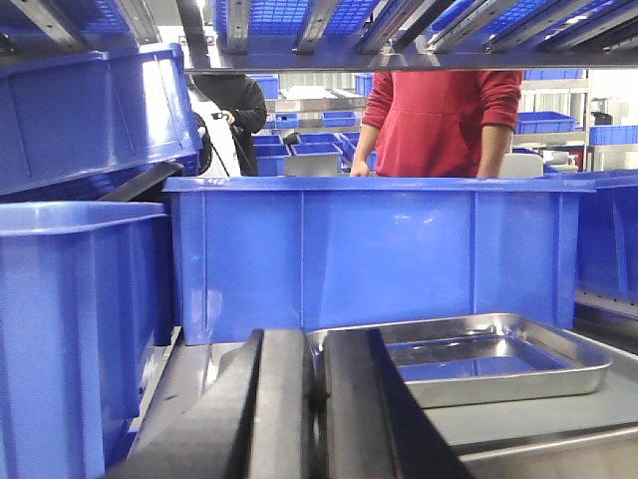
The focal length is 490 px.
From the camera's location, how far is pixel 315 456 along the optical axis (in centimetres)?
8.0

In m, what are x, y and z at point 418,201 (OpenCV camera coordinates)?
(0.125, -0.019, 0.553)

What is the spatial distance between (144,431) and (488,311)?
0.414 metres

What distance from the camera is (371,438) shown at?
0.074m

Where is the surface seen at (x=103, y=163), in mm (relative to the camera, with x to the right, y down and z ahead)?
(-293, -80, 715)

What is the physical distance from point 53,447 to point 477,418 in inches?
10.76

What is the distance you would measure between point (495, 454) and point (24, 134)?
74.3 cm

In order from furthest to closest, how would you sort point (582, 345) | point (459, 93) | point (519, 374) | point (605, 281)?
point (459, 93)
point (605, 281)
point (582, 345)
point (519, 374)

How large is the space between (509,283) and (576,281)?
154mm

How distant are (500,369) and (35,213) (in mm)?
411

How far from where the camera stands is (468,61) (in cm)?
97.4

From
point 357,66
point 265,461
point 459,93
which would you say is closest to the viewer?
point 265,461

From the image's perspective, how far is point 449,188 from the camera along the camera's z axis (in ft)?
1.817

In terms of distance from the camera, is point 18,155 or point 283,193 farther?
point 18,155

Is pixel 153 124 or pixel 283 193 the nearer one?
pixel 283 193

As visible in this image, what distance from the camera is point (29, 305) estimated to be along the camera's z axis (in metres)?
0.228

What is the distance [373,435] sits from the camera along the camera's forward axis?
0.075m

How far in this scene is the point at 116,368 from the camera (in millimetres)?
299

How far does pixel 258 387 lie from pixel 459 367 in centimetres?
43.0

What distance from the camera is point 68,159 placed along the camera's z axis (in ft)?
2.448

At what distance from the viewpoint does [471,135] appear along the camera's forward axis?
137.8cm

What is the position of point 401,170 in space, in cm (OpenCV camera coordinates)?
(27.9, -14.3, 145.6)
